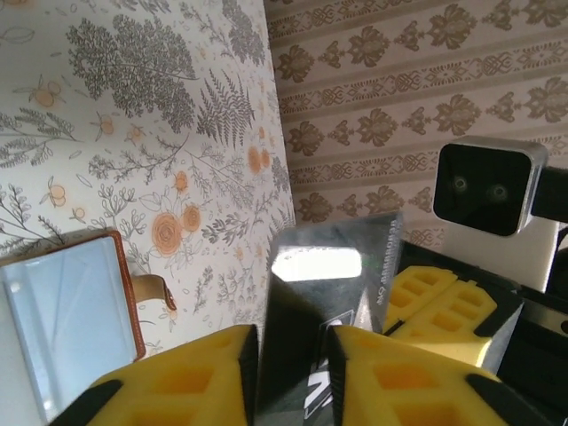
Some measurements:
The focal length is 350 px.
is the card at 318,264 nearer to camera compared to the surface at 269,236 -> Yes
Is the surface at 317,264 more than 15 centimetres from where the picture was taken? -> No
